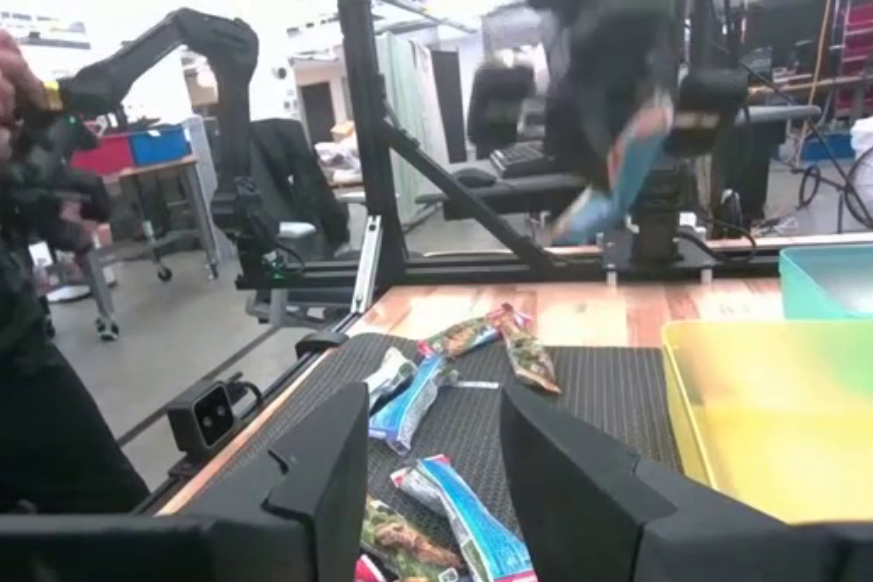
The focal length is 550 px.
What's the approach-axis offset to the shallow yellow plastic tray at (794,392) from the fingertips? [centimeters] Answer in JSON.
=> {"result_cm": 25.5}
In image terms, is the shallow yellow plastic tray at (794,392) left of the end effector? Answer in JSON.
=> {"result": false}
